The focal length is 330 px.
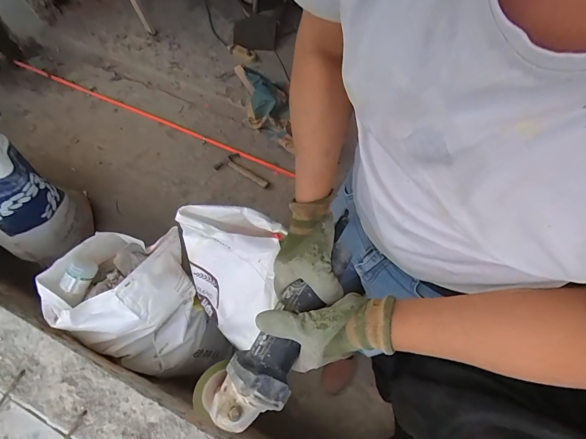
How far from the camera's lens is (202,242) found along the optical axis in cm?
79.9

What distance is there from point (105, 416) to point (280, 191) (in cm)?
111.4

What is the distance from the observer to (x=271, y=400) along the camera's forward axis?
39.1 cm

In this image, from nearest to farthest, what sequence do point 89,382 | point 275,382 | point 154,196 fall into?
point 275,382, point 89,382, point 154,196

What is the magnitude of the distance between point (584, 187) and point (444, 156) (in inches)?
3.17

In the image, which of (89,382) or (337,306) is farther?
(89,382)

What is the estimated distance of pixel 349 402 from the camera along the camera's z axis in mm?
1134

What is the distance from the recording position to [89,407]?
633 millimetres

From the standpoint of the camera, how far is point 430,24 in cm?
20.0

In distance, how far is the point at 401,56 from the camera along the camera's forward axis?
22.4cm

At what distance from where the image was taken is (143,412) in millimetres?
640

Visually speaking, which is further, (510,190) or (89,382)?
(89,382)

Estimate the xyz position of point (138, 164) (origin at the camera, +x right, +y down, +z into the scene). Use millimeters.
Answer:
(-740, -262, 1526)

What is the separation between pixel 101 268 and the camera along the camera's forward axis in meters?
0.87

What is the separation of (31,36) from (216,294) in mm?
1867

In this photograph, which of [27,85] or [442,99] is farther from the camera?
[27,85]

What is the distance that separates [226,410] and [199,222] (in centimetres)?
40.0

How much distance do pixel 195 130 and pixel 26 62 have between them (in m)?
1.01

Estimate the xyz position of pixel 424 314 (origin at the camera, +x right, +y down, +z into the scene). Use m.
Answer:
(0.136, 0.099, 0.356)

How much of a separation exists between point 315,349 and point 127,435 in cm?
49.2

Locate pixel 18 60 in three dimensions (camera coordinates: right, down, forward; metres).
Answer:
(-1.450, -0.838, 1.649)

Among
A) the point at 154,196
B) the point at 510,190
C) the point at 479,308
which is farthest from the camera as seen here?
the point at 154,196

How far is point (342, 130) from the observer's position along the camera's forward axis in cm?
42.0
